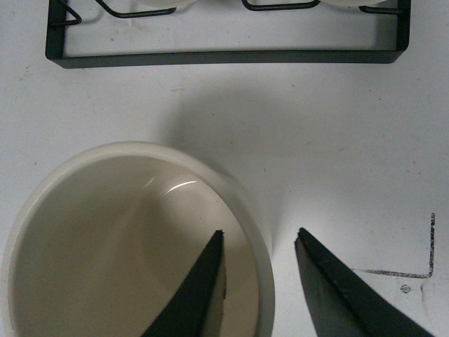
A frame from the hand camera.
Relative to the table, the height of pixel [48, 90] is 0.0 cm.
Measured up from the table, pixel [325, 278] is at 9.3 cm.
